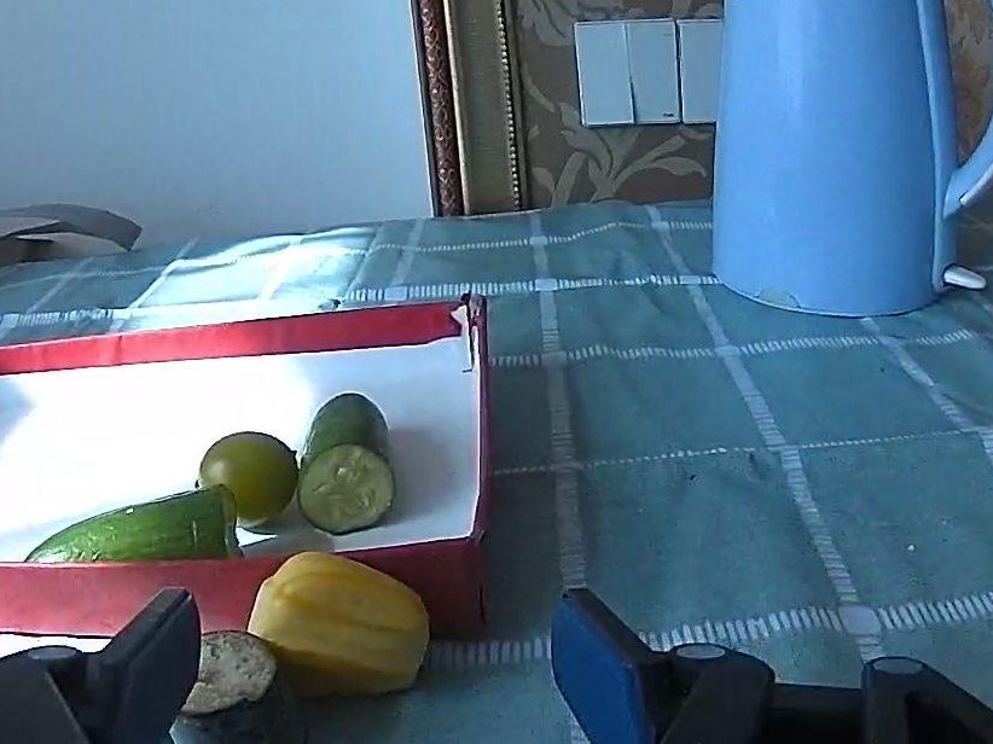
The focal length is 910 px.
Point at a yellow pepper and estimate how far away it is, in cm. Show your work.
Location: (341, 625)
Endpoints: (257, 594), (420, 666)
Apparent span = √((420 − 257)² + (666 − 594)²) = 178 px
Real span ≈ 4.8 cm
Distance = focal length × real span ÷ apparent span = 910 × 4.8 ÷ 178 = 24.5 cm
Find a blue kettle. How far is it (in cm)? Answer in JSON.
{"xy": [838, 178], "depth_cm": 43.2}
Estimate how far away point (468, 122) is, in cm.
73.6
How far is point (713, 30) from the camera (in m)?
0.681
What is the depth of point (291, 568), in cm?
23.9
